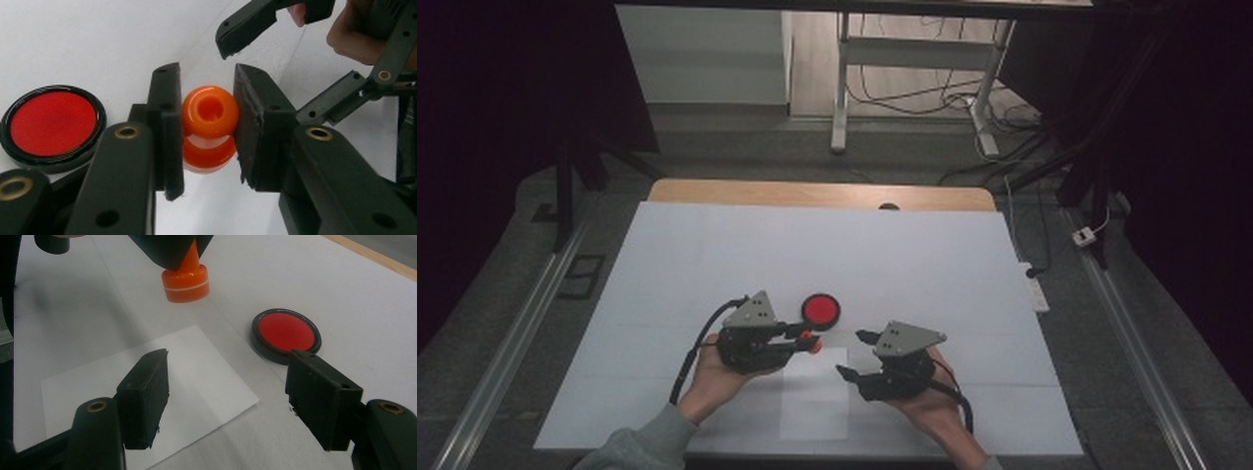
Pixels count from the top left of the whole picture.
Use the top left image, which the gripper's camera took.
which nearer the spot at pixel <113, 57> or the small orange stamp at pixel <208, 126>: the small orange stamp at pixel <208, 126>
lens-to-spot at pixel <54, 86> distance: 21.2 centimetres
depth reading for the spot at pixel <287, 110>: 8.7 centimetres
the spot at pixel <149, 127> camera range: 8.2 centimetres
the spot at pixel <351, 4> distance from lens: 21.3 centimetres
